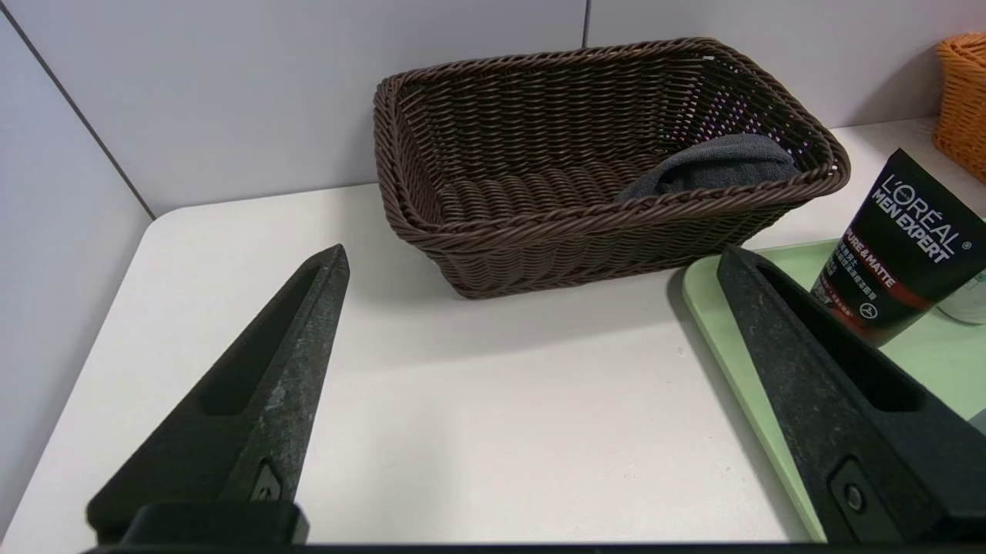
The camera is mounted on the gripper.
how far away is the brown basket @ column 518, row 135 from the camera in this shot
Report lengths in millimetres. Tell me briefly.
435 millimetres or so.
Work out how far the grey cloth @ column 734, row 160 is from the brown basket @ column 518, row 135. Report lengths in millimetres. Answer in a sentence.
The distance is about 180 millimetres.
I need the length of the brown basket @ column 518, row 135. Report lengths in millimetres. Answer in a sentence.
It measures roughly 298 millimetres.
